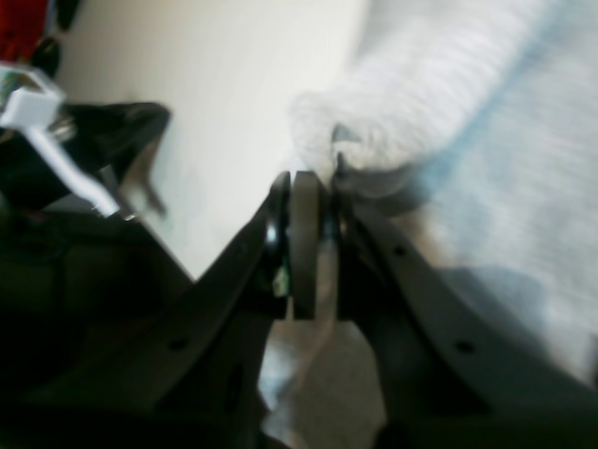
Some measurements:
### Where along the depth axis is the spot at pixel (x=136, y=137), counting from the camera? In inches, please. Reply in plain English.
The distance between the lens and the spot at pixel (x=136, y=137) is 13.1 in.

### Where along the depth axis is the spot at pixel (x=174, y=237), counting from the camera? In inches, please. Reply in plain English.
The distance between the lens and the spot at pixel (x=174, y=237) is 13.7 in.

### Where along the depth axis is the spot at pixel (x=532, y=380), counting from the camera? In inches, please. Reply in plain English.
The distance between the lens and the spot at pixel (x=532, y=380) is 1.9 in.

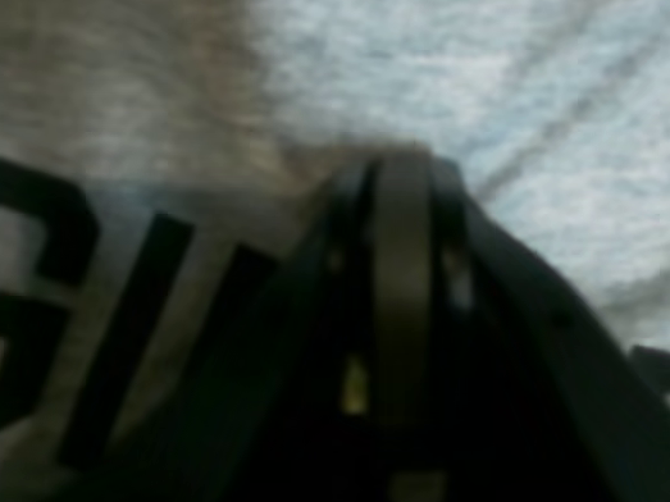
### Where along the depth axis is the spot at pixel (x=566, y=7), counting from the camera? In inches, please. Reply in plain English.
The distance between the lens and the spot at pixel (x=566, y=7) is 4.7 in.

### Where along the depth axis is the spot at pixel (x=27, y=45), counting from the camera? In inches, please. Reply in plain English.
The distance between the lens and the spot at pixel (x=27, y=45) is 5.1 in.

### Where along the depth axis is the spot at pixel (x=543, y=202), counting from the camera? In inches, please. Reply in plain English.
The distance between the lens and the spot at pixel (x=543, y=202) is 4.8 in.

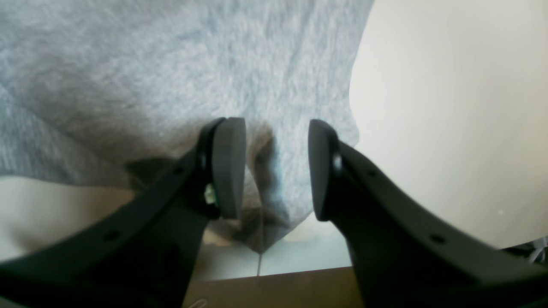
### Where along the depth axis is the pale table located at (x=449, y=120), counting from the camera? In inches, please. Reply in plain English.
The distance between the lens and the pale table located at (x=449, y=120) is 7.3 in.

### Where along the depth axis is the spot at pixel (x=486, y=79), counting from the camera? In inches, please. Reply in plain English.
The distance between the lens and the spot at pixel (x=486, y=79) is 7.6 in.

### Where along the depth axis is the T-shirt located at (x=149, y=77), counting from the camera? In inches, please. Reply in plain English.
The distance between the lens and the T-shirt located at (x=149, y=77) is 4.2 in.

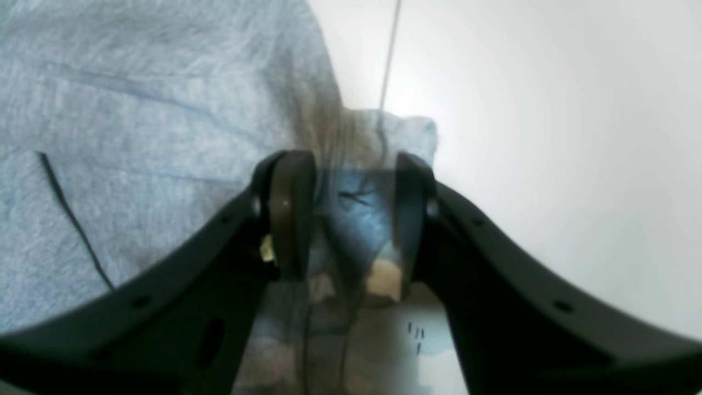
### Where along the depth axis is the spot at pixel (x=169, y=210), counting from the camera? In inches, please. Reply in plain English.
The distance between the lens and the spot at pixel (x=169, y=210) is 4.9 in.

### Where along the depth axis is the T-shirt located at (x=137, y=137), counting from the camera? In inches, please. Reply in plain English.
The distance between the lens and the T-shirt located at (x=137, y=137) is 4.6 in.

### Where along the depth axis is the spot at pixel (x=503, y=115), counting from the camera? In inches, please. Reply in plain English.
The distance between the lens and the spot at pixel (x=503, y=115) is 4.6 in.

